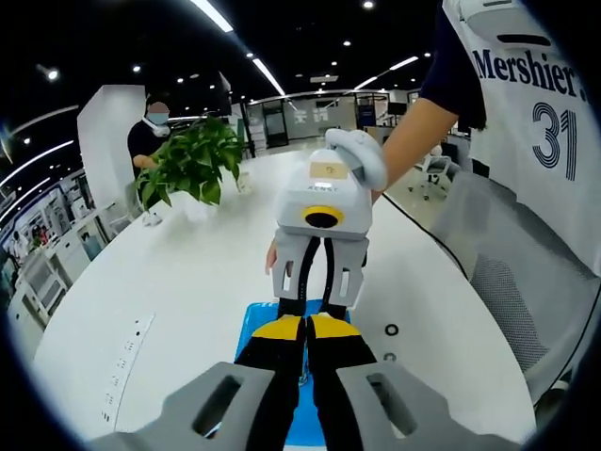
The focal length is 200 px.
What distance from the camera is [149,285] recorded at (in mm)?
345

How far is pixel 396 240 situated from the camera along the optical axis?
1.267 ft

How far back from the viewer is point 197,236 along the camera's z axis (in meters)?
0.53

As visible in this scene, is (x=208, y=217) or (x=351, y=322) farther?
(x=208, y=217)

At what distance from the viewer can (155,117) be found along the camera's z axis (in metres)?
0.97

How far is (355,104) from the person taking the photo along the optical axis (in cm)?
487.9

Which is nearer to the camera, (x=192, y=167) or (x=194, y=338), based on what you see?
(x=194, y=338)

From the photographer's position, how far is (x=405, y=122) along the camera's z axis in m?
0.23

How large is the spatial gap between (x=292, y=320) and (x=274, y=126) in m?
5.95

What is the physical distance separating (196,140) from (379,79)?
19.226 feet

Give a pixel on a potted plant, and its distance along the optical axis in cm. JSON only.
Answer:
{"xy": [192, 165], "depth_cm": 47.1}

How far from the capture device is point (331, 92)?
478.8 cm

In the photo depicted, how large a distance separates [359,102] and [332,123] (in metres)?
1.10

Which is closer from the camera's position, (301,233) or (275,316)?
(301,233)

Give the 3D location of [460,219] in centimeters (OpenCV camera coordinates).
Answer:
(33.1, -1.2, 31.2)

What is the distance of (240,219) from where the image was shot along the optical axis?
1.895ft

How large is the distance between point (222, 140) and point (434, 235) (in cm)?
62.9

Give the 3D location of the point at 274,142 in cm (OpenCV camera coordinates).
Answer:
(-76.1, -243.4, 542.4)
